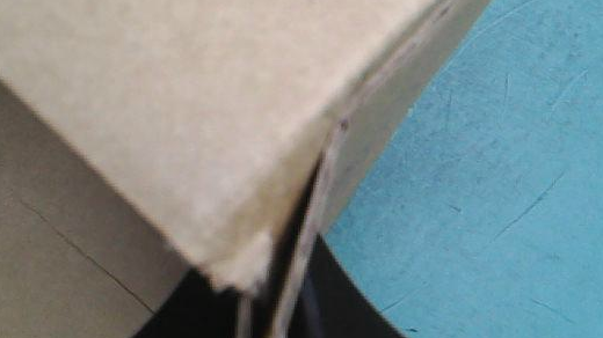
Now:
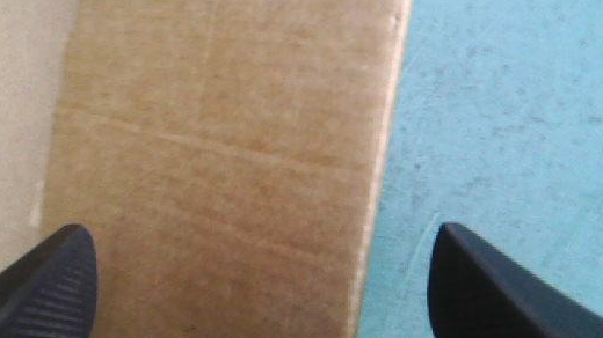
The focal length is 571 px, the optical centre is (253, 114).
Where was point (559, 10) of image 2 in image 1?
out of view
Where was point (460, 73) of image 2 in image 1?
out of view
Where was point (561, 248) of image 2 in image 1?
out of view
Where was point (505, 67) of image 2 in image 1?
out of view
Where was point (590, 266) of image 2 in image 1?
out of view
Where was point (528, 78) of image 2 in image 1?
out of view
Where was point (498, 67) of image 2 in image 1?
out of view
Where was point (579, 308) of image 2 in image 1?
on the gripper
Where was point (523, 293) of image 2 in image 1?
on the gripper
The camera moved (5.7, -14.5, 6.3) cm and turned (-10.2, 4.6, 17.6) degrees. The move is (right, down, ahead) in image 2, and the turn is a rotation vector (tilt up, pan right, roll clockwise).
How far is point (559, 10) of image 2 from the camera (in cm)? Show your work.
Same point in image 1: out of view, so can't triangulate
Estimated depth ≈ 21.6 cm
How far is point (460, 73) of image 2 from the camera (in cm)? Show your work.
Same point in image 1: out of view, so can't triangulate
Estimated depth ≈ 21.5 cm
